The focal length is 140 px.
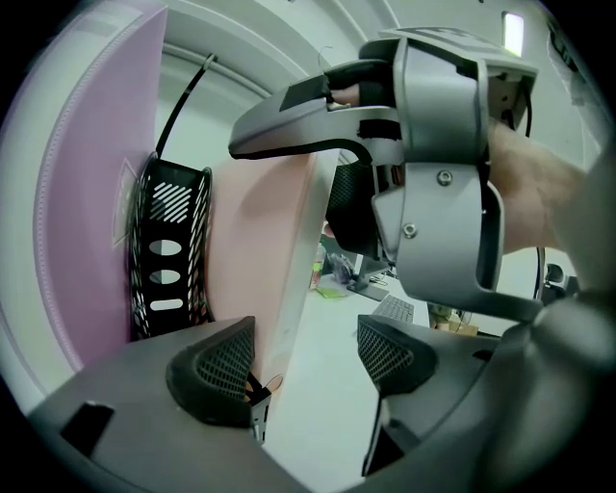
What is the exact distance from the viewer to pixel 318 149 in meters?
0.082

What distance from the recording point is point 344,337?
0.323 metres

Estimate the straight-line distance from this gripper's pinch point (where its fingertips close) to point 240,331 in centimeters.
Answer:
6.9

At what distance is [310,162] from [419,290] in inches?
3.73

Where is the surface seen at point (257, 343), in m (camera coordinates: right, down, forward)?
(-0.029, 0.056, 0.072)

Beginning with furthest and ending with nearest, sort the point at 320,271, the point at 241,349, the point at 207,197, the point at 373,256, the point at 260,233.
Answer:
1. the point at 320,271
2. the point at 207,197
3. the point at 373,256
4. the point at 260,233
5. the point at 241,349

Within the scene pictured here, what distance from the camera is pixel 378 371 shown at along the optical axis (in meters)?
0.048

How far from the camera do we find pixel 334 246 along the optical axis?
858 mm

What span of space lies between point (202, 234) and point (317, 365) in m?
0.287

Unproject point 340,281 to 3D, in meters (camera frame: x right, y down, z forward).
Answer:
(0.178, 0.197, 0.784)

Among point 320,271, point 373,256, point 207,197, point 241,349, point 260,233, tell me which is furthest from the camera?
point 320,271

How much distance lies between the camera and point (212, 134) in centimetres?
49.0

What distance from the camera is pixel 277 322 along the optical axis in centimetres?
6.7

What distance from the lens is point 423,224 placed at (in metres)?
0.050

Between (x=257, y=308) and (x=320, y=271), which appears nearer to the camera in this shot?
(x=257, y=308)

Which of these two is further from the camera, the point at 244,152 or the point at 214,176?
the point at 214,176

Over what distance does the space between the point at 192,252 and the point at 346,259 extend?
83.5 cm

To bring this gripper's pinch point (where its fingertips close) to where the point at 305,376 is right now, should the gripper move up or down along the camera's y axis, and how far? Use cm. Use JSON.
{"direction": "down", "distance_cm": 16.8}

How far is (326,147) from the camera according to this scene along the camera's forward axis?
80 mm

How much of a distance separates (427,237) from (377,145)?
0.059 m

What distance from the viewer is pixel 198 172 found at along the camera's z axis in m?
0.193

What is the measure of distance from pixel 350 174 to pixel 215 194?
157 millimetres

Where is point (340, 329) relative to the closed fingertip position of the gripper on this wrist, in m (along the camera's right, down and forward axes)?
(0.078, 0.172, 0.245)

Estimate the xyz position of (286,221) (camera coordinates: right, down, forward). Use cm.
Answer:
(-1.1, -1.2, 7.0)

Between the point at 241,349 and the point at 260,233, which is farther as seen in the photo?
the point at 260,233

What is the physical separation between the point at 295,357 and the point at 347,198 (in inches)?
11.27

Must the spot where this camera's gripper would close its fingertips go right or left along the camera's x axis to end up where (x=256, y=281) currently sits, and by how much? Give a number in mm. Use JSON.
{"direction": "left", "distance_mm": 36}
